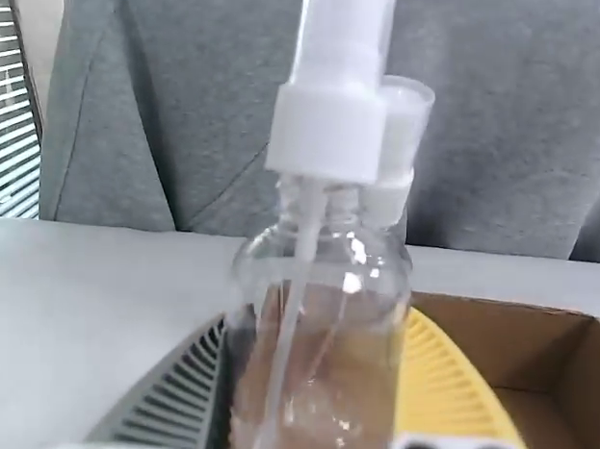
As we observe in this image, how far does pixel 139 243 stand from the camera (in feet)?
1.05

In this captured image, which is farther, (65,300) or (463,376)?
(65,300)

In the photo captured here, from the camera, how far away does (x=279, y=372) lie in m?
0.09

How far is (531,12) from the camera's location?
22.4 centimetres

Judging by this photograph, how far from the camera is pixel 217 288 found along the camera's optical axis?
281 mm

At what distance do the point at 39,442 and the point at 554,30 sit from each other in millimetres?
316

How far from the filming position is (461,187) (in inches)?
11.87

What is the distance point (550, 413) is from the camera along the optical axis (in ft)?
0.69

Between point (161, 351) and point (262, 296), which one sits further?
point (161, 351)

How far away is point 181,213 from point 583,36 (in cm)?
27.8

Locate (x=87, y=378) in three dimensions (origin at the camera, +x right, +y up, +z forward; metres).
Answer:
(-0.105, -0.076, 0.214)

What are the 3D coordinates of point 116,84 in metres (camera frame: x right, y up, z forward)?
(-0.115, 0.088, 0.275)

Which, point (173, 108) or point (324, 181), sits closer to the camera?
point (324, 181)

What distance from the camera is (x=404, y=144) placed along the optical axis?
12.6 centimetres

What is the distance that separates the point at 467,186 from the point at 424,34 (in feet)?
0.37

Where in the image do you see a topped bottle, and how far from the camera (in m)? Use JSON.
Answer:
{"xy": [321, 322], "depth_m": 0.088}

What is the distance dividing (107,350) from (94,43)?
0.590ft

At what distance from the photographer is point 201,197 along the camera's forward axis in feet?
1.05
